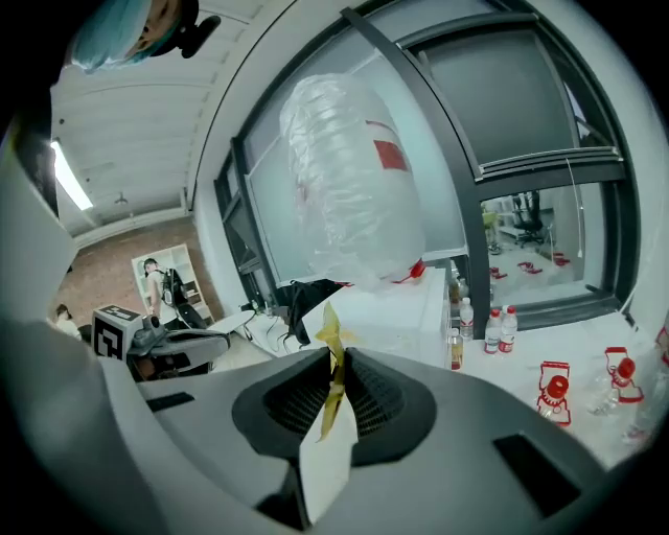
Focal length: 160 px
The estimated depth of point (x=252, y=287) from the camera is 7.7 ft.
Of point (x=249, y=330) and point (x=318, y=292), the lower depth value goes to point (x=318, y=292).
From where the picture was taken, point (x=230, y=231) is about 7.4 ft away.
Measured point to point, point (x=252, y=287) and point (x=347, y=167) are 8.5 ft apart.
